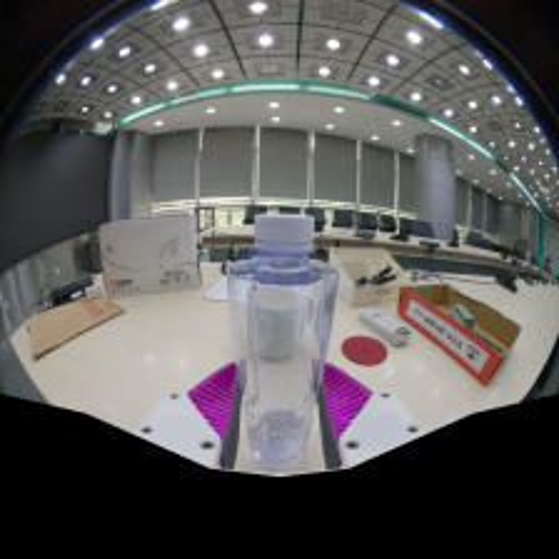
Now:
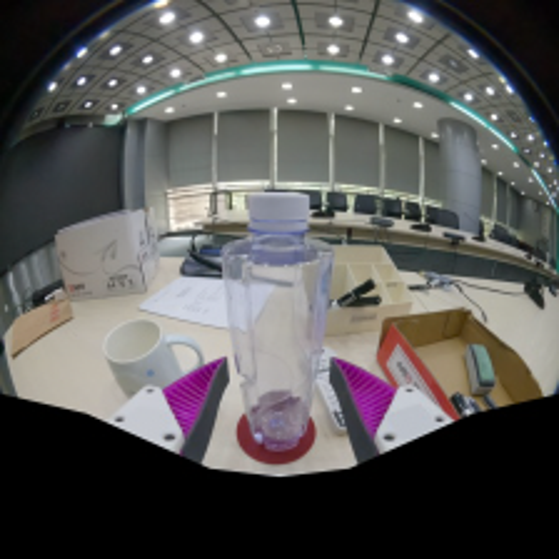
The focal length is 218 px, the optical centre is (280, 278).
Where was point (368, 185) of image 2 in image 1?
[344, 201]
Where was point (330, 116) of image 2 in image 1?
[310, 134]
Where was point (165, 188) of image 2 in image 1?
[149, 202]
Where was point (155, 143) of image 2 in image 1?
[142, 156]
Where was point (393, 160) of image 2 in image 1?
[368, 176]
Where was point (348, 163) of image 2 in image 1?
[326, 180]
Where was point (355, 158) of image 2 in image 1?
[333, 175]
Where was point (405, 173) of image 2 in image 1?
[380, 188]
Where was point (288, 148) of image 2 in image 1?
[269, 165]
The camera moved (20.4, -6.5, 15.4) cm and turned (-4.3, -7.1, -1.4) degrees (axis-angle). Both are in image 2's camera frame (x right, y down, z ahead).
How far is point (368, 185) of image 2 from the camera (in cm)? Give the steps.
Same point in image 1: (344, 201)
Lens distortion: too large to triangulate
Depth by eye ≈ 466.6 cm
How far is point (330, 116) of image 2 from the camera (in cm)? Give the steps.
Same point in image 1: (310, 134)
Lens distortion: too large to triangulate
Depth by eye ≈ 393.2 cm
